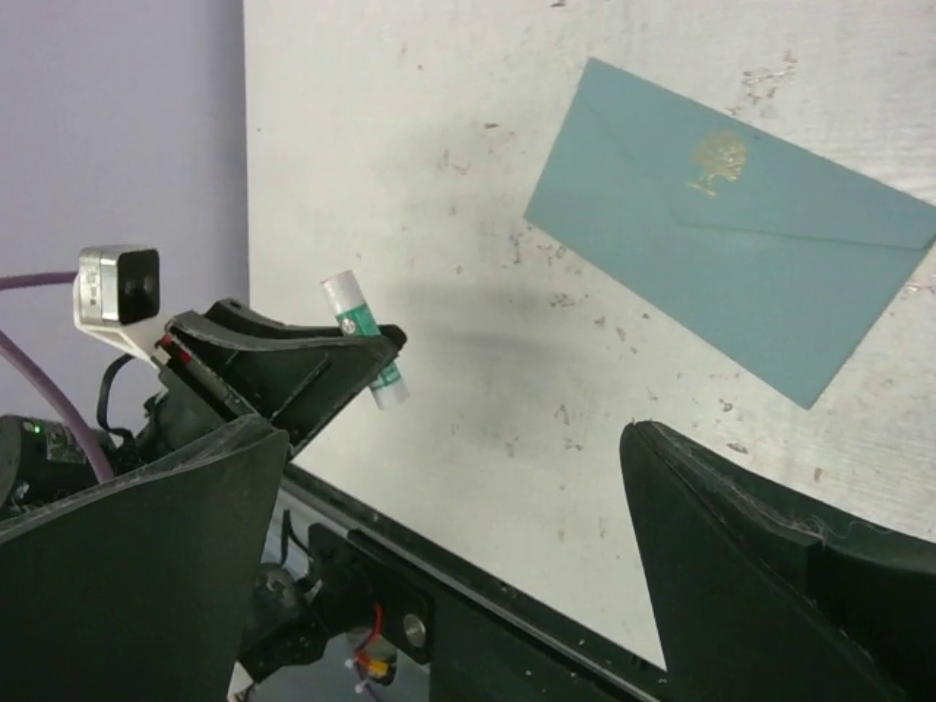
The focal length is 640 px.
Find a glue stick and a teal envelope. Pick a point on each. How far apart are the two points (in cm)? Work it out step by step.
Glue stick: at (344, 293), depth: about 35.3 cm
Teal envelope: at (770, 247), depth: about 33.0 cm
Gap across the image: about 22.7 cm
Depth gap = 35.3 - 33.0 = 2.3 cm
Total distance = sqrt(gap across the image^2 + depth gap^2) = sqrt(22.7^2 + 2.3^2) = 22.8 cm
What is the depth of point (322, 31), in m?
0.605
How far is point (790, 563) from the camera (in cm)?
7.4
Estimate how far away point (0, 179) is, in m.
0.616
